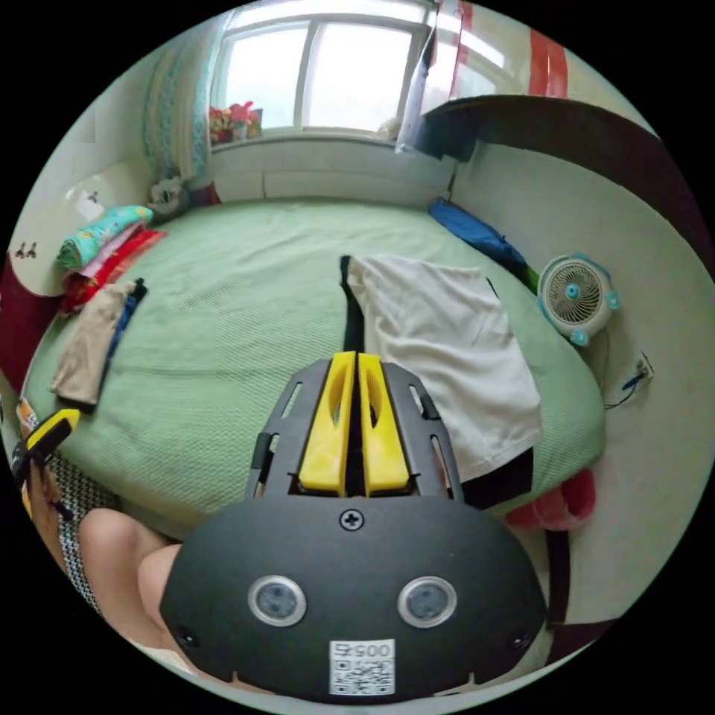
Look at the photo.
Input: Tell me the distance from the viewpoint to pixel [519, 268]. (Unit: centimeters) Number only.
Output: 67.9
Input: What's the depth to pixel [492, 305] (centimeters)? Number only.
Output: 27.4
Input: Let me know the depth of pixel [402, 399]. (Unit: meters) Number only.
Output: 0.086
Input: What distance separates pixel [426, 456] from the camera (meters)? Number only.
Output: 0.065
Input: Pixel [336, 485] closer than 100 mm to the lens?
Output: Yes
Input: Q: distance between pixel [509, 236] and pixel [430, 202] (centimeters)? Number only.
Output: 65.0
